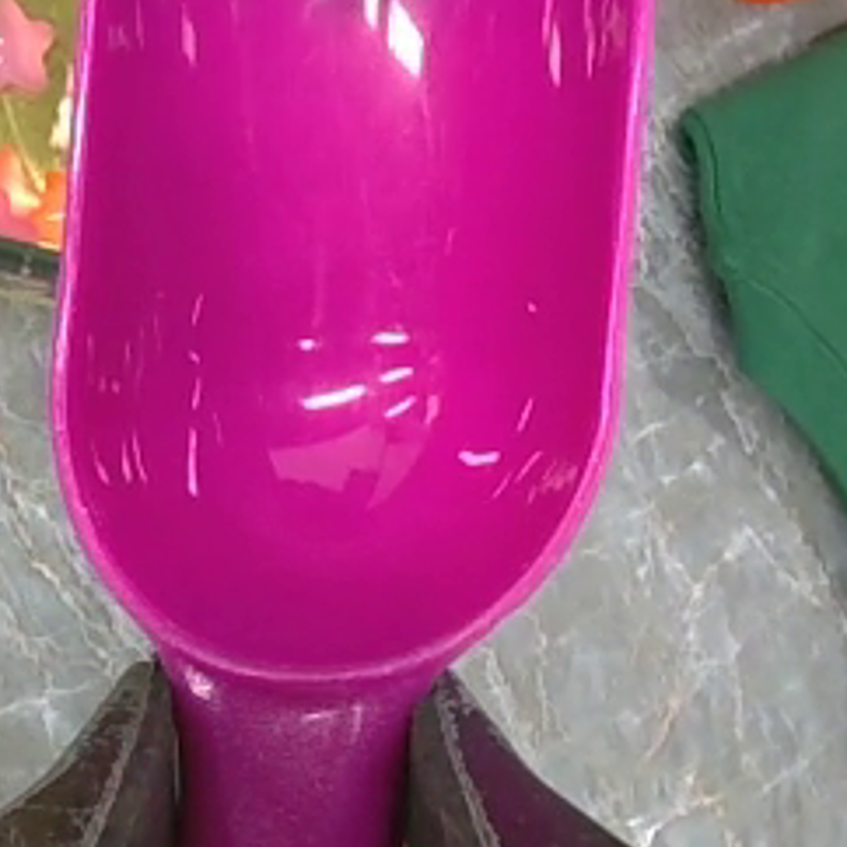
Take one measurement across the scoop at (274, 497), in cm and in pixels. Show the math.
Actual size ≈ 5.2 cm
Edges: (64, 481), (577, 522)
Size in the image = √((577 - 64)² + (522 - 481)²) = 515 px
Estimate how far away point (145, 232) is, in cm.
14.9
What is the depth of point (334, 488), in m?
0.151
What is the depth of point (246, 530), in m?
0.148
